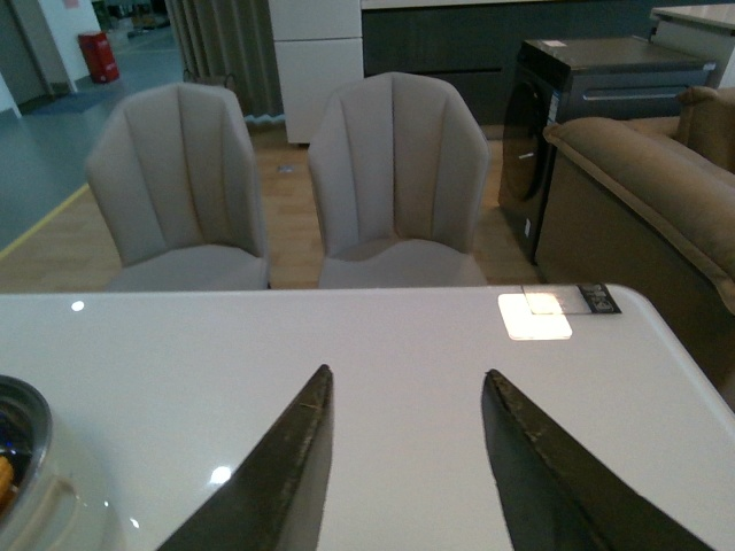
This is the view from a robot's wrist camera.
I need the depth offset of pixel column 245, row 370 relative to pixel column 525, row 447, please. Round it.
56 centimeters.
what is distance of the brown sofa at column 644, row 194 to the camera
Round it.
121 centimeters.
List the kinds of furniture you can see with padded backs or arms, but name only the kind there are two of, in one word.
Chairs
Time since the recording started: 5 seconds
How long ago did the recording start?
The recording started 5 seconds ago.
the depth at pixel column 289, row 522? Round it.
6 centimeters.
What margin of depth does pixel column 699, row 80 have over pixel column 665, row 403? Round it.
109 centimeters.
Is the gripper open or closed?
It is open.
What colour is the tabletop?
The tabletop is white.
